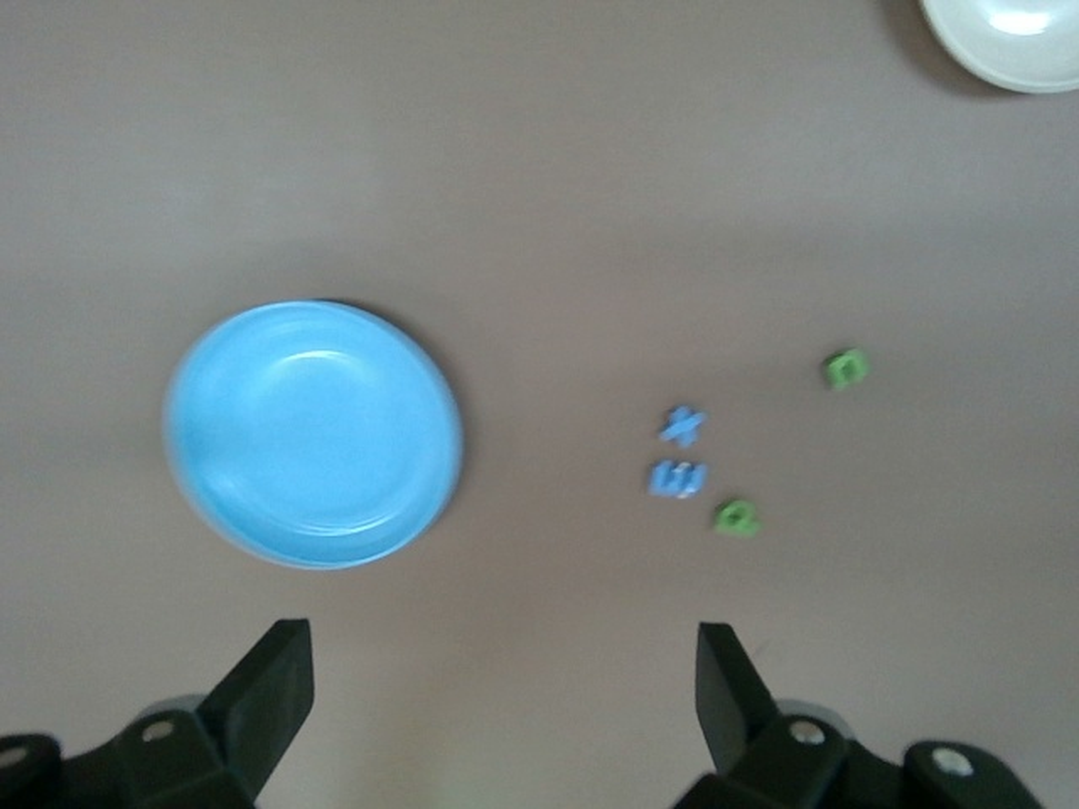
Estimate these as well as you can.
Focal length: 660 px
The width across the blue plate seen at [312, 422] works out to 20 centimetres.
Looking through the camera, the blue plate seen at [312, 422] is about 47 centimetres away.
